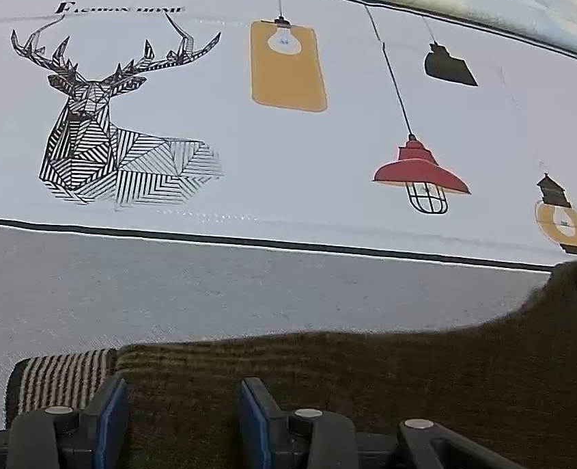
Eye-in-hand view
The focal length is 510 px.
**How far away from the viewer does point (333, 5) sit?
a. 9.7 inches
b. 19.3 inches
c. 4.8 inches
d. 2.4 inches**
b.

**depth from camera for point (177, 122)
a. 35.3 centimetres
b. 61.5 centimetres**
a.

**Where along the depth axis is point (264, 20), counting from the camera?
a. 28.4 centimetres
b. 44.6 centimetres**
b.

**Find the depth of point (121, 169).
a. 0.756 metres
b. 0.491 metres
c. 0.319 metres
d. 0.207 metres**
c.

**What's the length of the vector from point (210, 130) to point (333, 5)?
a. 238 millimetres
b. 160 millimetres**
a.

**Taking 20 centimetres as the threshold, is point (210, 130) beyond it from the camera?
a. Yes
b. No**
a.

